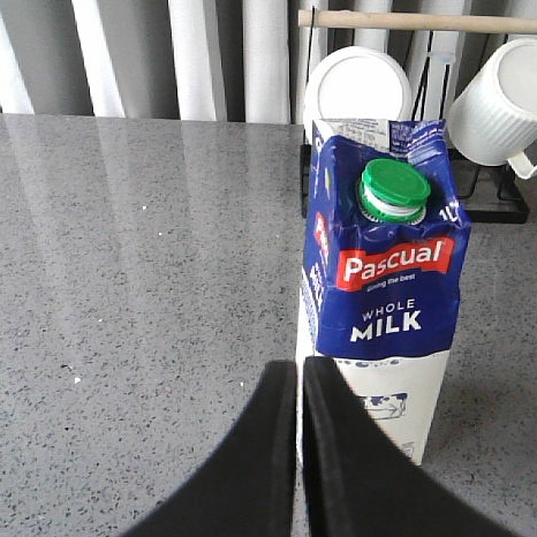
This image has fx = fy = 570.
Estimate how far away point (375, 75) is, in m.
0.456
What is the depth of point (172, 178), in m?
0.607
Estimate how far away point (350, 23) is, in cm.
50.5
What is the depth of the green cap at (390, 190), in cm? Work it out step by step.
Physical size ≈ 2.8 cm
Edges: (361, 183), (426, 199)
Size in the image = sqrt((426 - 361)^2 + (199 - 183)^2) = 67 px
Distance = focal length * physical size / size in the image = 570 * 2.8 / 67 = 23.8 cm
